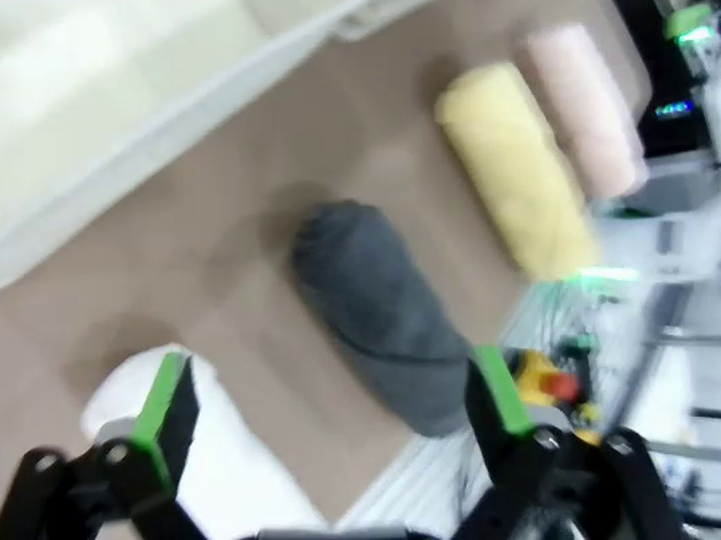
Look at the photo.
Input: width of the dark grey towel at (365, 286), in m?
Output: It's about 0.076 metres across.
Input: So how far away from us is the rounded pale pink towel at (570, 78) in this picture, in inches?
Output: Roughly 18.5 inches.
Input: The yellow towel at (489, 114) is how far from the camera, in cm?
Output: The camera is 39.0 centimetres from the yellow towel at (489, 114).
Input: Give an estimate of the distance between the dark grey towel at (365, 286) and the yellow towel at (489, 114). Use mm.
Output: Looks like 196 millimetres.
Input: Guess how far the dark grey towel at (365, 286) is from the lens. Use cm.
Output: I'd estimate 30.1 centimetres.
